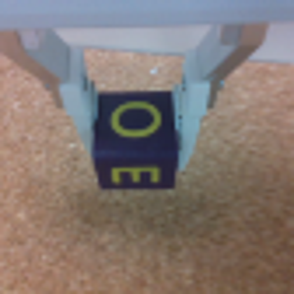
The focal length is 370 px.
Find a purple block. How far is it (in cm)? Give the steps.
Location: (134, 145)
Edge pixels: (136, 92), (136, 187)
Span in pixels = 187 − 92 = 95 px
Real span ≈ 4.5 cm
Distance = focal length × real span / span in pixels = 370 × 4.5 / 95 = 17.5 cm
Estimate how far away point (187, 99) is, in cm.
14.9
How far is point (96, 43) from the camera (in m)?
0.330
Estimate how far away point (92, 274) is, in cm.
21.4
